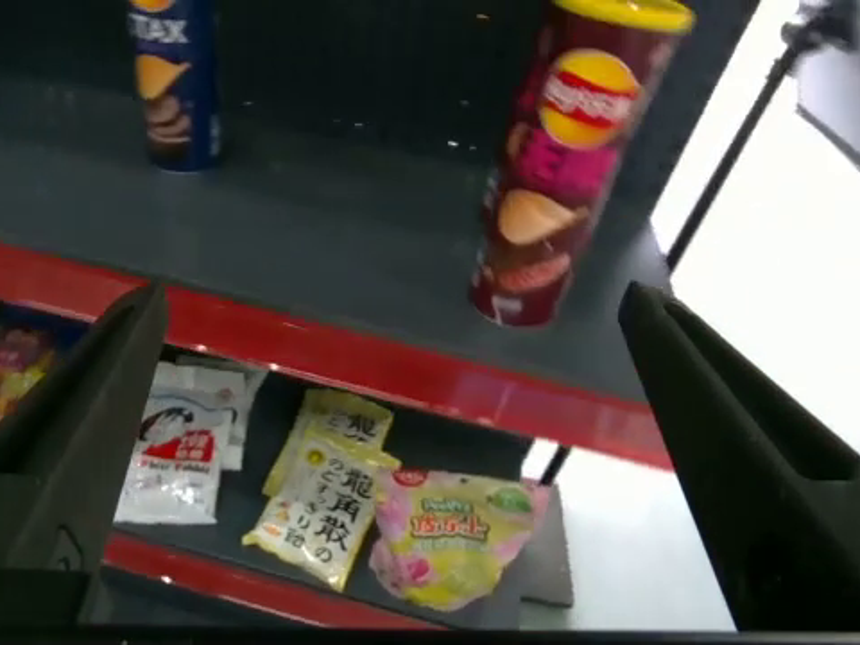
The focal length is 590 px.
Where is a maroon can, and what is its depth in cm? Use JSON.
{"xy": [561, 171], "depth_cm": 32.9}
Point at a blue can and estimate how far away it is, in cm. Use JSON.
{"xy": [172, 81], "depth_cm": 47.1}
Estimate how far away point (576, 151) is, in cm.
32.1
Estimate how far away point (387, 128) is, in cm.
60.8
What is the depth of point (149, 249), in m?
0.43
